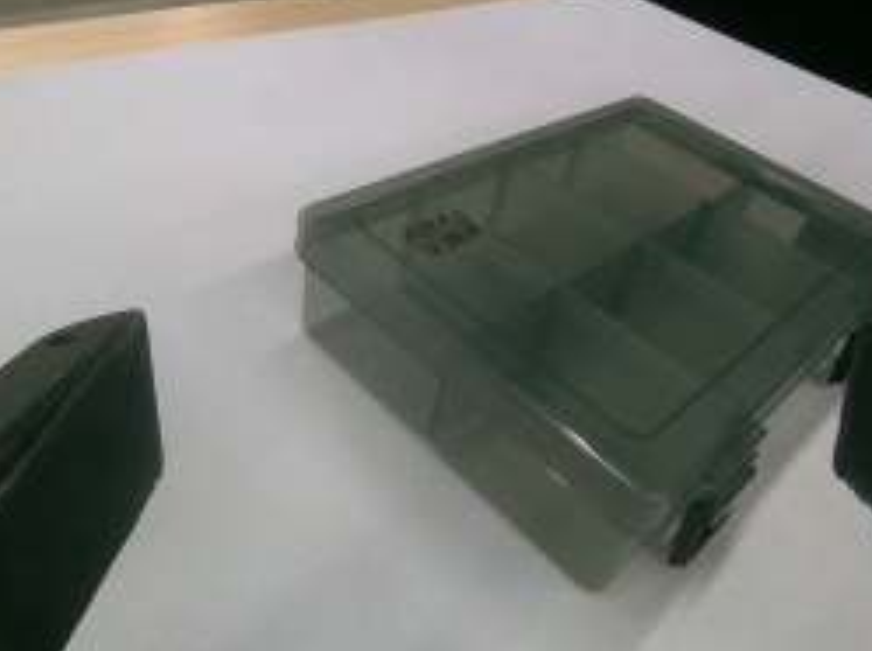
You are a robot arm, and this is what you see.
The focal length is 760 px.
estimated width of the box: 13 centimeters
